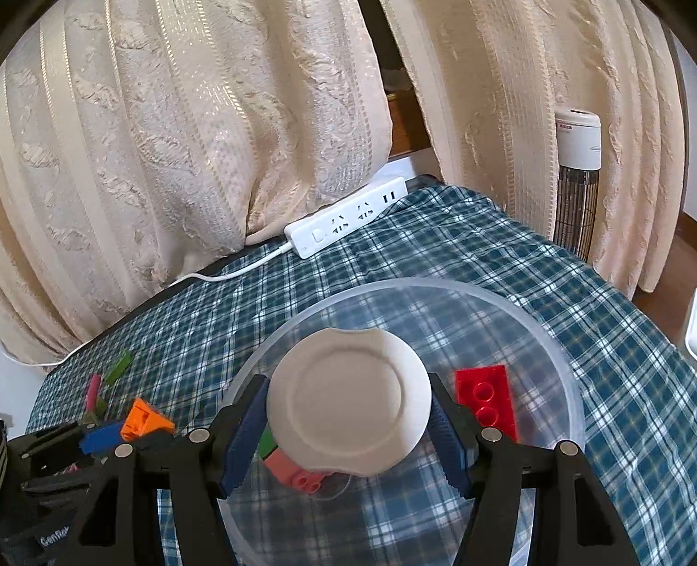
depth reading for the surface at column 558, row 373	4.6 inches
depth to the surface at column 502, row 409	4.9 inches
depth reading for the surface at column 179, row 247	16.2 inches
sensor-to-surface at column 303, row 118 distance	11.5 inches
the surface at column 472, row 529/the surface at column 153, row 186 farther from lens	The surface at column 153, row 186
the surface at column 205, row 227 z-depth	14.8 inches
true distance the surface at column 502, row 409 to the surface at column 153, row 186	17.3 inches
